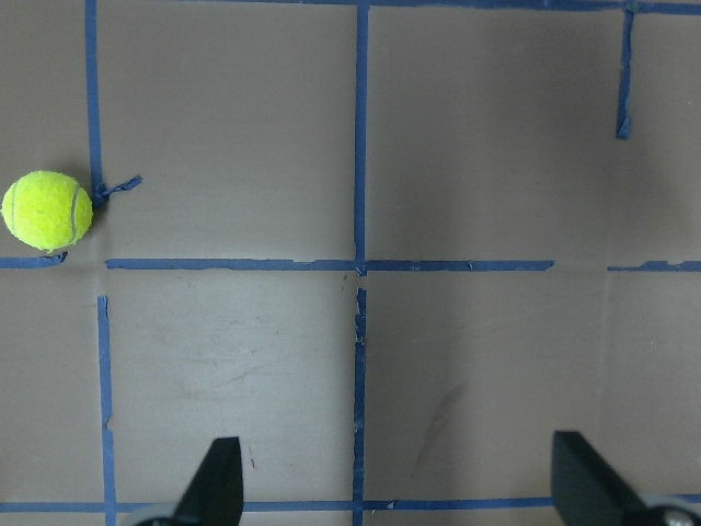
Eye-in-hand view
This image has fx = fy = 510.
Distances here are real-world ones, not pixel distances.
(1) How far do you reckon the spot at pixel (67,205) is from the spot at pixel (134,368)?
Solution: Around 16.3 centimetres.
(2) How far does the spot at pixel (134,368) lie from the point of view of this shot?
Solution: Around 48.1 centimetres.
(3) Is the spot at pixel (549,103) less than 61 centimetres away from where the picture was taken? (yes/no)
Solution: Yes.
